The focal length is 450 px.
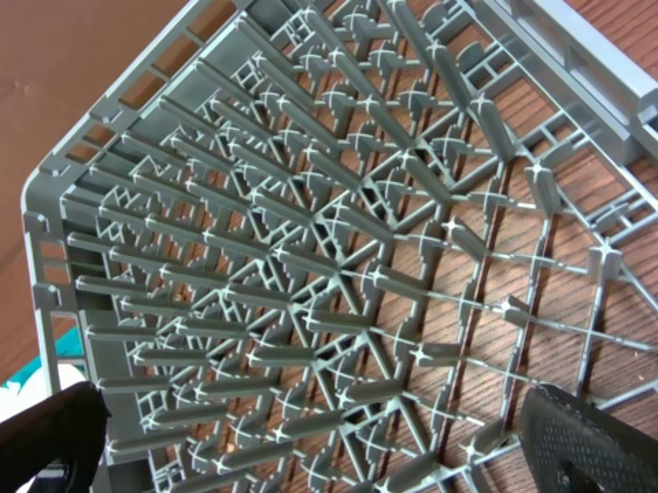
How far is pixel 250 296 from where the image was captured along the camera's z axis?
1.204 feet

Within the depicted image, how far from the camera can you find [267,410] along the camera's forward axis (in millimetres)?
377

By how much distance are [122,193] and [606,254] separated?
1.570ft

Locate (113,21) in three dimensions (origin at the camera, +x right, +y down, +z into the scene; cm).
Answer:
(-22.1, -23.1, 44.3)

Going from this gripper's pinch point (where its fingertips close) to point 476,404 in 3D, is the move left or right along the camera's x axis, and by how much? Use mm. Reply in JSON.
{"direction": "right", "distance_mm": 102}

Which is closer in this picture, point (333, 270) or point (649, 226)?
point (649, 226)

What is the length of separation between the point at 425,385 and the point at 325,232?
0.15 m

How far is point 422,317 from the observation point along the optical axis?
0.33 m

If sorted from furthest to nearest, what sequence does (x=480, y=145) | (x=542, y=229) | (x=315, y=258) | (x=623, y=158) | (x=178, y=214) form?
(x=178, y=214) → (x=315, y=258) → (x=480, y=145) → (x=542, y=229) → (x=623, y=158)

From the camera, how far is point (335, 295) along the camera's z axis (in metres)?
0.36

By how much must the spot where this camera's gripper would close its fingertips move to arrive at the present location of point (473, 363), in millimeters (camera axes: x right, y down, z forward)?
(101, 45, 209)

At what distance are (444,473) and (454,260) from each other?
0.466 ft

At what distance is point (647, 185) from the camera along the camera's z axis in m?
0.27

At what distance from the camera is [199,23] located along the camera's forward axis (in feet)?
1.36

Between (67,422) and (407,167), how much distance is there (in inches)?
10.38

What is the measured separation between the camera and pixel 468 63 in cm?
34.7

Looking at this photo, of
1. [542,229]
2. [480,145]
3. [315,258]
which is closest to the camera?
[542,229]

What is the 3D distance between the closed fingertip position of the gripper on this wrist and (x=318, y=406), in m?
0.27

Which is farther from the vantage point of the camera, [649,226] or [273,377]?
[273,377]

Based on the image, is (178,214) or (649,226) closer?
(649,226)

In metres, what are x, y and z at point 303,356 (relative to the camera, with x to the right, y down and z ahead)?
(-0.020, 0.085, 0.344)

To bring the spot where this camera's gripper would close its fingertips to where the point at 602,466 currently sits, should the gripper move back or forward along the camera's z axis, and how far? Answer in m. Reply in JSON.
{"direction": "back", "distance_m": 0.023}

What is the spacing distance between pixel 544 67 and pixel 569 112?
1.39 inches

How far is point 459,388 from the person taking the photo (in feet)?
1.01

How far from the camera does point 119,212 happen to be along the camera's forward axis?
1.588ft

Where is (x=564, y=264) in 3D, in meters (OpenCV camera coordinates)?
(0.150, 0.012, 0.288)

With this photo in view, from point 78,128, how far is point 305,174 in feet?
0.83
